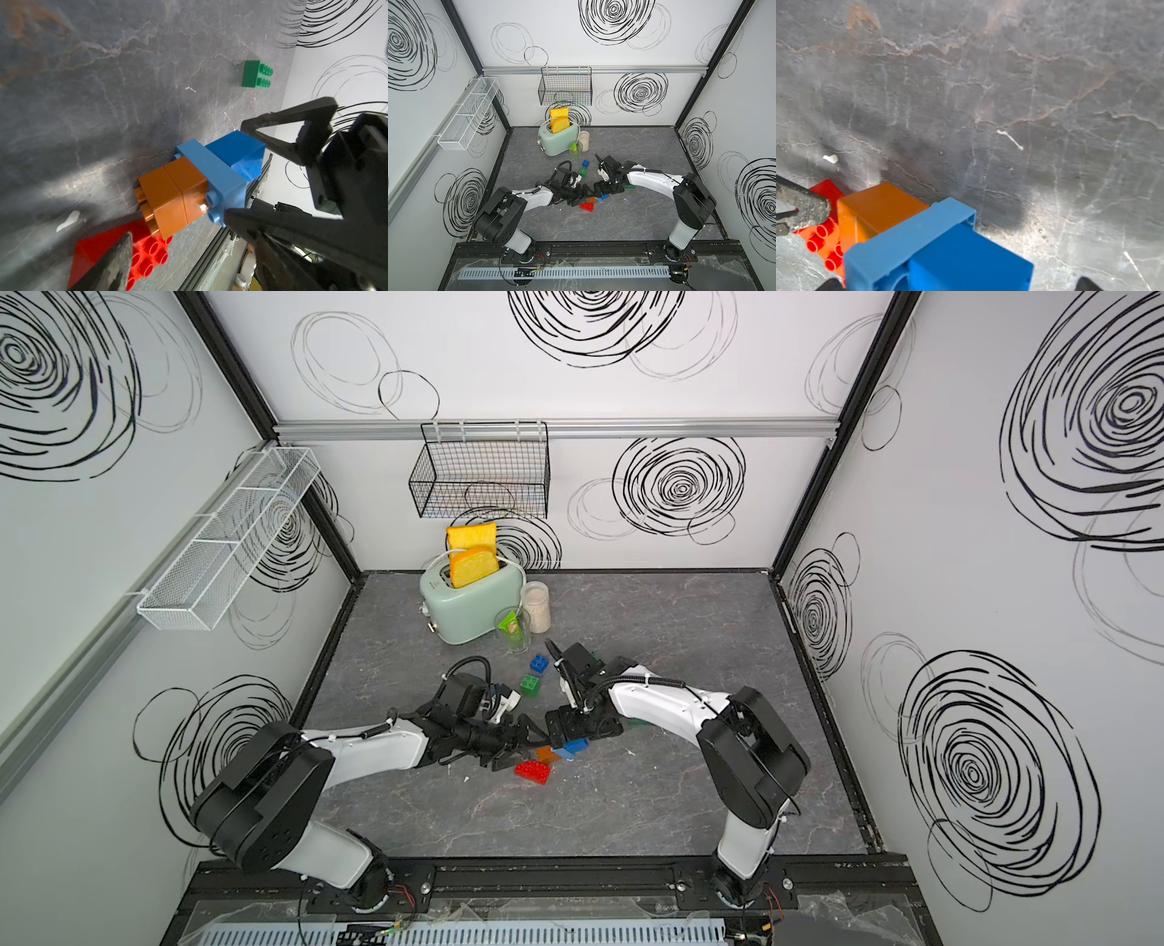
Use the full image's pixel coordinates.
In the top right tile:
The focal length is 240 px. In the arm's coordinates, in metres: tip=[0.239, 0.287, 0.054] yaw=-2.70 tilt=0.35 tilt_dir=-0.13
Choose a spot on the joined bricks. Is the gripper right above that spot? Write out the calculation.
Joined bricks: at (905, 237)
Going straight down, the gripper lands at: (960, 289)
Gap right in the image ≈ -0.027 m
Gap up in the image ≈ 0.014 m
Image right, in the arm's axes = (cos(yaw), sin(yaw)) = (cos(-2.70), sin(-2.70)) = (-0.904, -0.427)
Image up, in the arm's axes = (-sin(yaw), cos(yaw)) = (0.427, -0.904)
Move = gap right × image right + gap up × image up = -0.027 × (-0.904, -0.427) + 0.014 × (0.427, -0.904) = (0.030, -0.001) m
Target = tip + move = (0.239, 0.287) + (0.030, -0.001) = (0.269, 0.286) m
Length of the move = √(0.030² + (-0.001)²) = 0.030 m
Lined up (within 0.02 m)? 0.030 ≥ 0.02, so no
